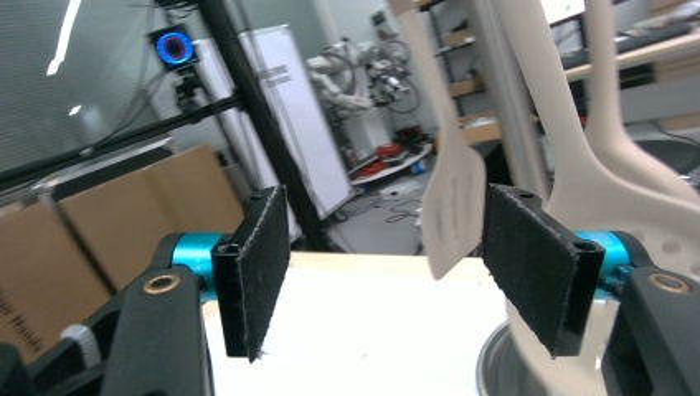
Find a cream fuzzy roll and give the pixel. Cream fuzzy roll not visible.
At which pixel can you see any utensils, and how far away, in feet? column 454, row 205, 0.9 ft
